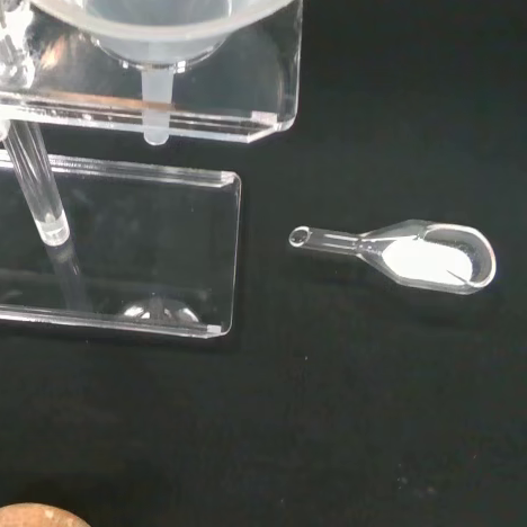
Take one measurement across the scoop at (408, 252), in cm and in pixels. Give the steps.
Actual size ≈ 10.6 cm
Endpoints: (290, 235), (496, 265)
Size in pixels = √((496 - 290)² + (265 - 235)²) = 208 px
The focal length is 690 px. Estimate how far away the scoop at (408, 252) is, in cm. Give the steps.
Depth = focal length × actual size / size in pixels = 690 × 10.6 / 208 = 35.2 cm
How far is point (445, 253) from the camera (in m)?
0.368
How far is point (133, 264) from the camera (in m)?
0.369
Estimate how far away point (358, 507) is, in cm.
32.8
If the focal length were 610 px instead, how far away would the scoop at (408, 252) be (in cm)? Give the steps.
Depth = focal length × actual size / size in pixels = 610 × 10.6 / 208 = 31.1 cm
